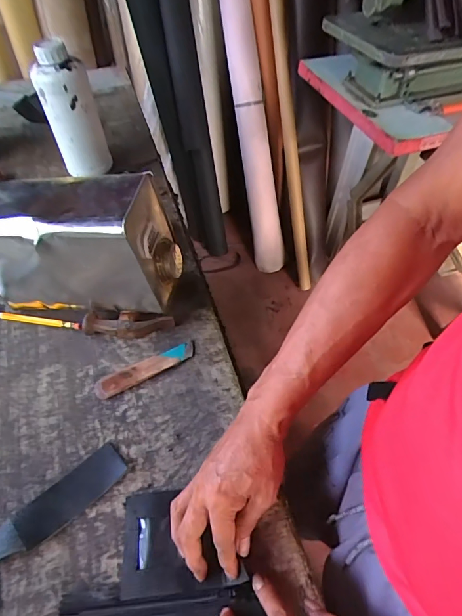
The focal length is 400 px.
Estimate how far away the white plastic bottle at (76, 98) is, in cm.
68.2
